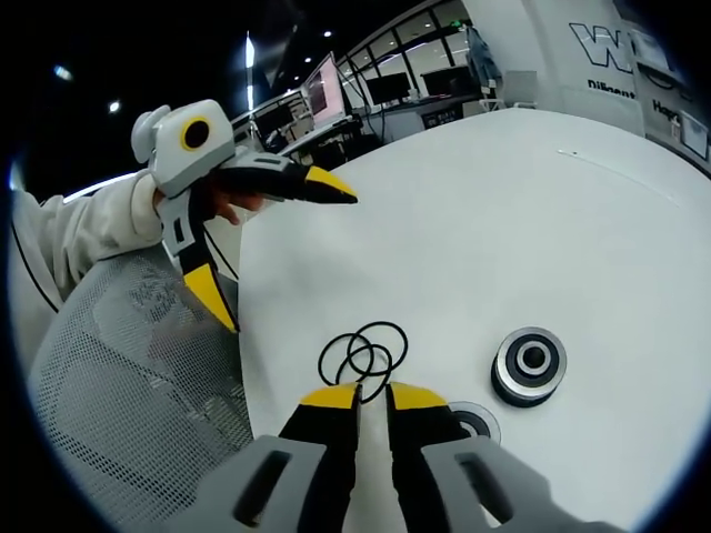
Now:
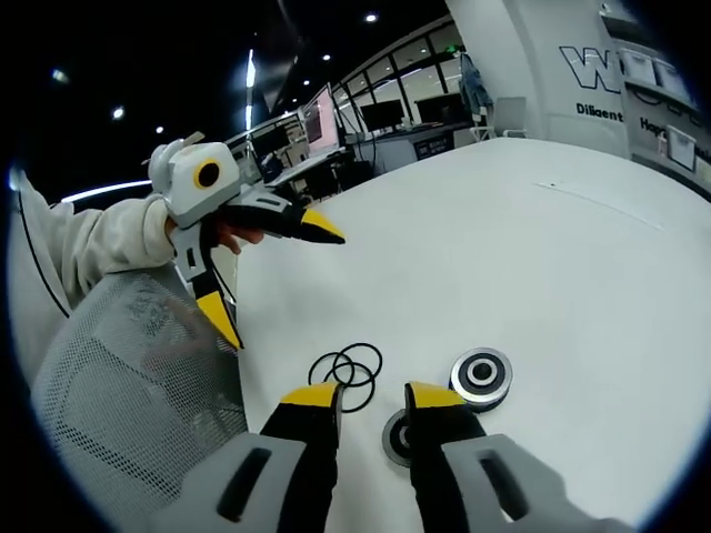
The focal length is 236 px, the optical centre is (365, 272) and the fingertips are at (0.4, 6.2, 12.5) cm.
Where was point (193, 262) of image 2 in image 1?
[181, 234]
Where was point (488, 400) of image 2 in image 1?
[541, 395]
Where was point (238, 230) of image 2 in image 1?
[234, 197]
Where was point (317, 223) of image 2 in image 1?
[324, 181]
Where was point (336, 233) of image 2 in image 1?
[346, 191]
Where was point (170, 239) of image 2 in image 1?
[158, 212]
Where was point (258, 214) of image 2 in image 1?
[255, 176]
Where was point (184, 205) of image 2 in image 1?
[171, 171]
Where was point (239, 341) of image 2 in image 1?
[233, 320]
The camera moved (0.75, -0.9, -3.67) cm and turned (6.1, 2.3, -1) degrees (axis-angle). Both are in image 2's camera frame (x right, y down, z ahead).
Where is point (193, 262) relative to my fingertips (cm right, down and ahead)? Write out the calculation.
Same point in image 1: (181, 234)
Lens distortion: too large to triangulate
Depth ≈ 16.7 cm
Right of the camera ≈ -15.1 cm
Down from the camera ≈ -0.9 cm
Offset = (right, down, depth) − fingertips = (-15.1, -0.9, 16.7) − (0.4, 6.2, 12.5) = (-15.5, -7.1, 4.2) cm
If I closed now, would that point be between the fingertips? no
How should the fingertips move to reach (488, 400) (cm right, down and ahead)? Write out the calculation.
Same point in image 1: (541, 395)
Lens distortion: too large to triangulate
Depth ≈ 11.3 cm
Right of the camera ≈ 7.4 cm
Down from the camera ≈ 7.7 cm
Offset = (right, down, depth) − fingertips = (7.4, 7.7, 11.3) − (0.4, 6.2, 12.5) = (7.0, 1.5, -1.2) cm
If I closed now, would that point be between the fingertips? no
